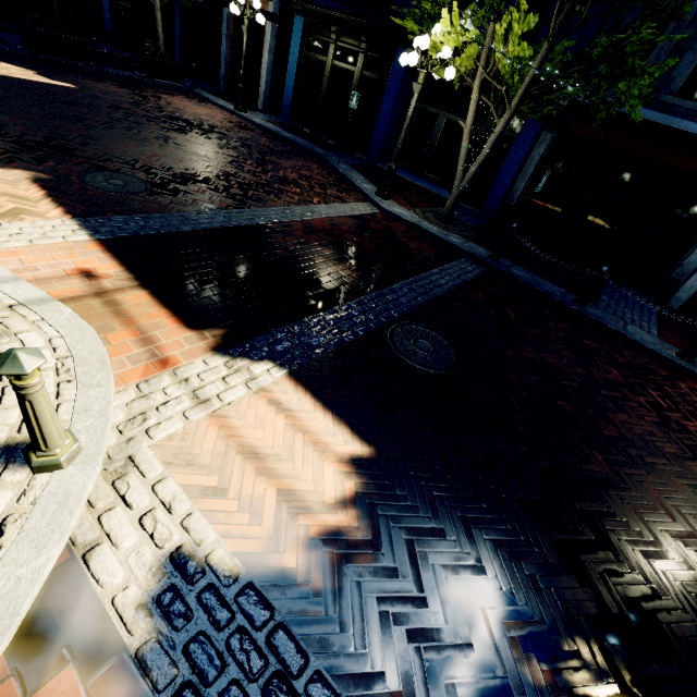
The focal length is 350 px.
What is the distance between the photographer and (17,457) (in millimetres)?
2195

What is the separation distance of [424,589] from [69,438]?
252 cm

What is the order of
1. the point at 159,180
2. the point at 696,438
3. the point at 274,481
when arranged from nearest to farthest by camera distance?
the point at 274,481
the point at 696,438
the point at 159,180

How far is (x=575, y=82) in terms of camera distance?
7844 millimetres

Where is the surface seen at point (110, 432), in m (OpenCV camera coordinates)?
(-1.72, 0.61, 2.52)

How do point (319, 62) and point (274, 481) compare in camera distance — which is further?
point (319, 62)

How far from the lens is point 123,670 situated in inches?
65.1

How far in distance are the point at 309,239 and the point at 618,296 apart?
779 centimetres

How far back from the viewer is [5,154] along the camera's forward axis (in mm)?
5520

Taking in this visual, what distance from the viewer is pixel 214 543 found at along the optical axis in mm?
2164

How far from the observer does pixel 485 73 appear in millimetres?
7230

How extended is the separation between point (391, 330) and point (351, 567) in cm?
298

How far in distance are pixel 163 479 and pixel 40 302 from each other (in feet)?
7.29

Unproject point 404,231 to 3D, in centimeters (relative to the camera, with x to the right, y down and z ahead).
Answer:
(133, -278, 829)

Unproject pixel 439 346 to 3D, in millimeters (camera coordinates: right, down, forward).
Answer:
(1227, -22, 4703)

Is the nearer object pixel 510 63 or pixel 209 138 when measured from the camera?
pixel 510 63

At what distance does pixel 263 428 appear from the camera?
9.60ft

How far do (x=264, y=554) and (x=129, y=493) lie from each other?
955 mm

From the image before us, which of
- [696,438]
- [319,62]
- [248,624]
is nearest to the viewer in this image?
[248,624]

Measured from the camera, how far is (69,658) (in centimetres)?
163

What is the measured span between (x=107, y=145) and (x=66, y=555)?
26.8 ft

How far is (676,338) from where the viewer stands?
753 centimetres

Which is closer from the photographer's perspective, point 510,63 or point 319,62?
point 510,63
